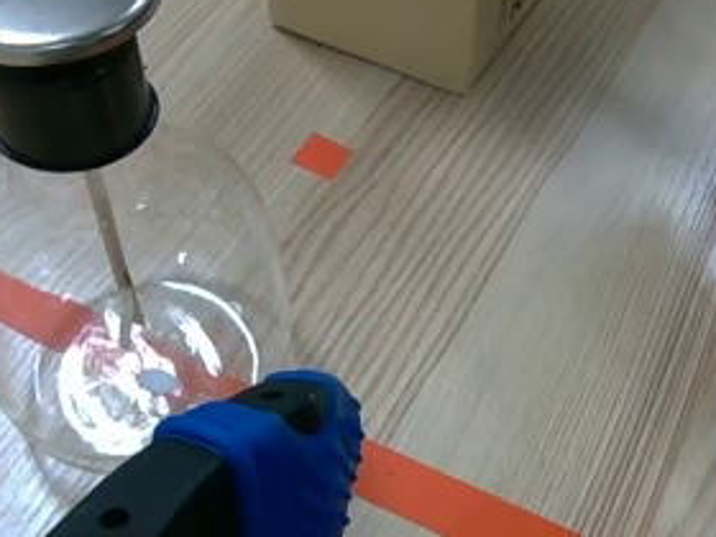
Depth of the point at (x=256, y=118) from the viewer? Tell me briefly.

Maybe 424 millimetres.

Could you estimate how far the point at (x=70, y=251) is from the camera? Tell me briefly.

Close to 266 millimetres.

How far does the point at (x=571, y=111) sit from the point at (x=356, y=366)? Tell me briefly.

Close to 155 millimetres.

